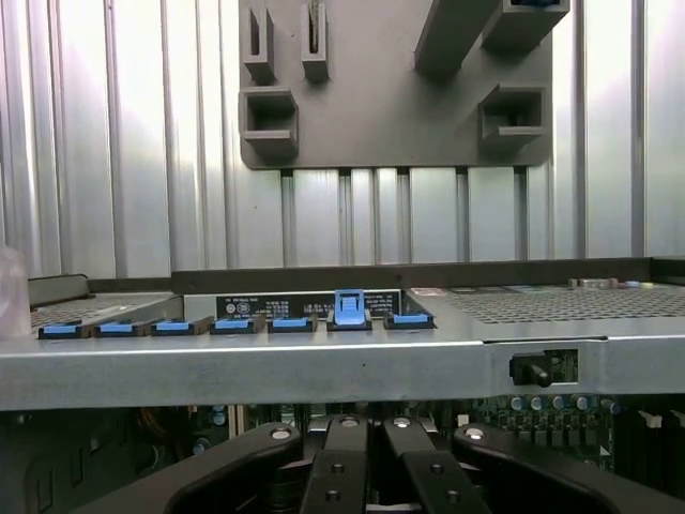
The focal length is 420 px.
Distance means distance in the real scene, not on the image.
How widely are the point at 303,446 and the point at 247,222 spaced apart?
0.683 feet

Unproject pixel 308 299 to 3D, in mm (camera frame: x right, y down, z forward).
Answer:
(-21, 24, 275)

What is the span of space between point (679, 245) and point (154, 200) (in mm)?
360

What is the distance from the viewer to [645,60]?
0.282 metres

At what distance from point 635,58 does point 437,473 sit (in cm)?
32.2

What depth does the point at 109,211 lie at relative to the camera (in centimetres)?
29.2

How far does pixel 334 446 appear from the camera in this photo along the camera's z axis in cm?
9.7

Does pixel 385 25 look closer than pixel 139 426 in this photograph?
No

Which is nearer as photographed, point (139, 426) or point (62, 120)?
point (139, 426)

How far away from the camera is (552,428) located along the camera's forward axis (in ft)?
0.881

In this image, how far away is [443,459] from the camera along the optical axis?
0.089 m

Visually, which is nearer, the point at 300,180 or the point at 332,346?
the point at 332,346

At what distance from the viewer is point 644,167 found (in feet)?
0.927

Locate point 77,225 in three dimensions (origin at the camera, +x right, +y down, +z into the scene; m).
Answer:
(-0.185, -0.026, 0.293)

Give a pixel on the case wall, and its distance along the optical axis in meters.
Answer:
(321,364), 0.122 meters

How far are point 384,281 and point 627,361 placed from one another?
0.538ft

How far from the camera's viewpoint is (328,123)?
0.928 ft

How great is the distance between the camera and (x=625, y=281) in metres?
0.268
